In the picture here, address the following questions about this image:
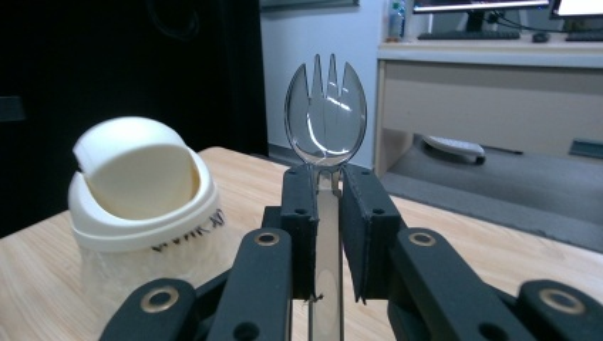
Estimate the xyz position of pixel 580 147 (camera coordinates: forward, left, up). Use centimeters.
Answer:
(116.0, -105.9, 8.7)

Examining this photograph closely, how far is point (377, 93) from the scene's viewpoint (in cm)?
155.1

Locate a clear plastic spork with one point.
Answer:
[324, 124]

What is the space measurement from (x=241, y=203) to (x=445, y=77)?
3.891 feet

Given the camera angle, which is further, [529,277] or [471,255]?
[471,255]

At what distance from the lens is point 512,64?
46.56 inches

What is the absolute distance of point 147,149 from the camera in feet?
0.934

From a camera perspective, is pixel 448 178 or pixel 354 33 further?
pixel 448 178

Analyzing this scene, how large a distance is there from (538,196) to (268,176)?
155.0cm

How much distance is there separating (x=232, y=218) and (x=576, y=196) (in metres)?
1.788

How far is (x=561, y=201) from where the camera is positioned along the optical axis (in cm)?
149.2

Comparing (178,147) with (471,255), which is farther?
(471,255)

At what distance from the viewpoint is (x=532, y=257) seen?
1.297 ft

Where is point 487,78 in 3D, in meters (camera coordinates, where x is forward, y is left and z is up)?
(1.254, -0.760, 0.373)

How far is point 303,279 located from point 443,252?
33 millimetres

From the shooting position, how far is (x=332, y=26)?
1.539 m

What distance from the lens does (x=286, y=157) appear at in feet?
6.896

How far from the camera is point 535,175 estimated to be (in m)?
1.719
